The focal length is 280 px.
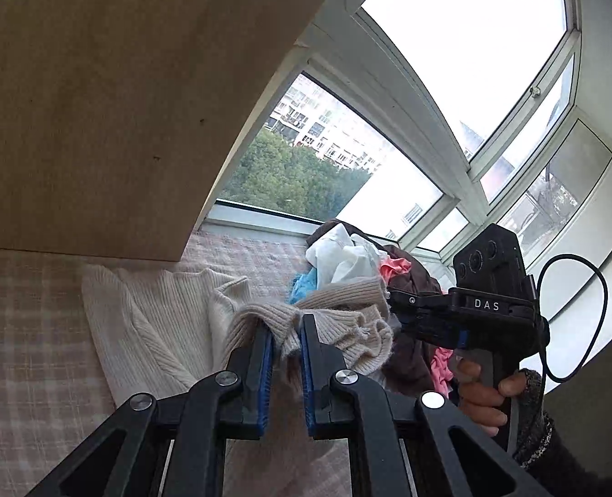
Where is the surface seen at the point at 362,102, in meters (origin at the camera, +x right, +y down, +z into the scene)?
(0.086, -0.213, 0.369)

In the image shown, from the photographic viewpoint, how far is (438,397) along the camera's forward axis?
0.220 feet

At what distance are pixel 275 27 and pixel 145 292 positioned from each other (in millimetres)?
331

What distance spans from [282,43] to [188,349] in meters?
0.346

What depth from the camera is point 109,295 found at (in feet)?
0.864

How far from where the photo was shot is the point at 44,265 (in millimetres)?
219

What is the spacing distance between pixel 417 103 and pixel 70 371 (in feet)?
1.945

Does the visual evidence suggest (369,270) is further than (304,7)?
Yes

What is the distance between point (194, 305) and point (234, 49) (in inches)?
11.96

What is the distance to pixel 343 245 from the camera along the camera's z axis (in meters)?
0.533

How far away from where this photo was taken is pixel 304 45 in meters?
0.251

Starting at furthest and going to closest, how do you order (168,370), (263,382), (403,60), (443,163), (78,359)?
(443,163) → (403,60) → (168,370) → (78,359) → (263,382)

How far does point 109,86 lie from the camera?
6.17 inches

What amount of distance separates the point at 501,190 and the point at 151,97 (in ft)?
5.572

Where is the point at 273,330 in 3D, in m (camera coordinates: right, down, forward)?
(-0.014, 0.035, 0.118)

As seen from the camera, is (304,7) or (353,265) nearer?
(304,7)

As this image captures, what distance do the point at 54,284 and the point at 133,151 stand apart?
0.593 ft

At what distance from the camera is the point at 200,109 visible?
0.736 ft

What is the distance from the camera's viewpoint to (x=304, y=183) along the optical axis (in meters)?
0.560

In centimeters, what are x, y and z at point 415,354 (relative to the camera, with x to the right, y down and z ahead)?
(18.0, 17.1, 41.2)

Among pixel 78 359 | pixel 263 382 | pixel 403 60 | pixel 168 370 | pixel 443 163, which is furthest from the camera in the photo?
pixel 443 163

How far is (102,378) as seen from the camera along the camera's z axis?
0.661 feet

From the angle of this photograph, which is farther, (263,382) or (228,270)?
(228,270)
